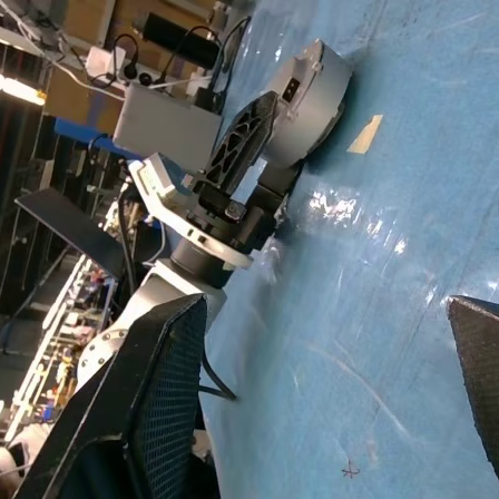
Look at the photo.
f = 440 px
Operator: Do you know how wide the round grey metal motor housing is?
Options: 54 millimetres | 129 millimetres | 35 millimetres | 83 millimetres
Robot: 83 millimetres
